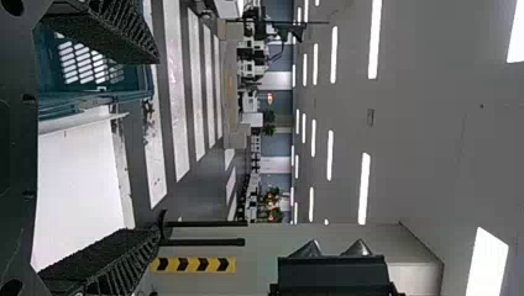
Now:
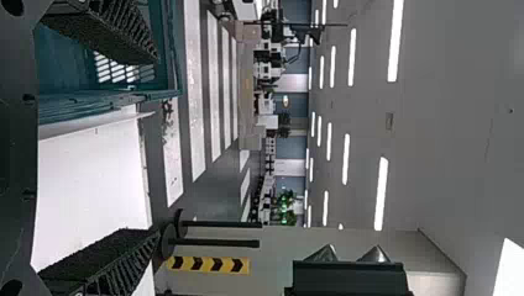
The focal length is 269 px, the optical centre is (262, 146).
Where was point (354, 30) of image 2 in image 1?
[335, 28]
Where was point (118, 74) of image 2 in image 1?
[85, 75]
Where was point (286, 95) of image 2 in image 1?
[270, 93]
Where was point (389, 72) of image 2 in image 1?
[370, 70]
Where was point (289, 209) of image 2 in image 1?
[276, 206]
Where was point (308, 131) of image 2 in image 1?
[293, 128]
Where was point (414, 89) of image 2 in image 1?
[393, 86]
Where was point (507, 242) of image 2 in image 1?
[480, 231]
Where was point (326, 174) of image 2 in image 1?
[311, 171]
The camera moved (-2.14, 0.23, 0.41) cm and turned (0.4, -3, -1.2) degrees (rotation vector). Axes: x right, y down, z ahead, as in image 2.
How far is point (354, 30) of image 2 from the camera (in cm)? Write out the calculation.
In image 1: (335, 28)
Lens distortion: small
Without the rotation = (335, 28) rotated by (-0.4, 3, 1.2) degrees = (353, 30)
Disparity in x = 353 - 354 = -1 px, too small to triangulate
Depth by eye ≈ 592.3 cm
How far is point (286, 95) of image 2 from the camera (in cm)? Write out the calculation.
In image 1: (270, 93)
Lens distortion: small
Without the rotation = (270, 93) rotated by (-0.4, 3, 1.2) degrees = (285, 95)
Disparity in x = 285 - 286 = -1 px, too small to triangulate
Depth by eye ≈ 1215.9 cm
